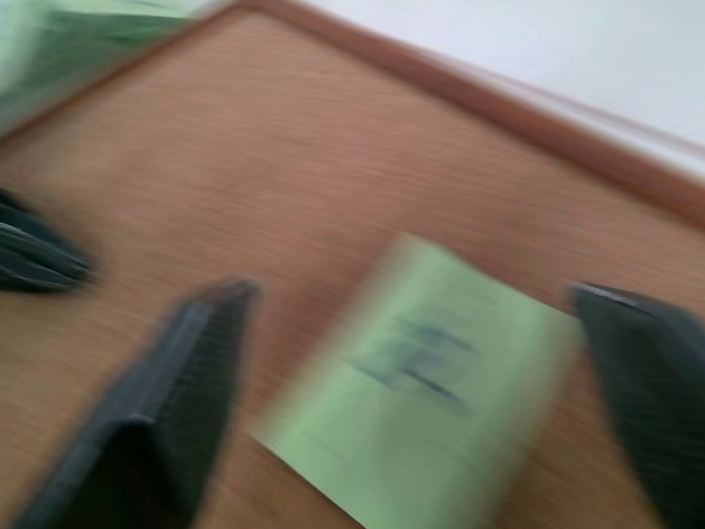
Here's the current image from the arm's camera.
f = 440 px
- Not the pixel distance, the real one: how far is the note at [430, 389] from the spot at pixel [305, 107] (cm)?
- About 13.7 cm
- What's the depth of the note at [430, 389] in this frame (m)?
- About 0.120 m
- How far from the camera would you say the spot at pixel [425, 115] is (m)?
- About 0.182 m
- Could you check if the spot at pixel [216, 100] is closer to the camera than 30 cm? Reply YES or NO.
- YES
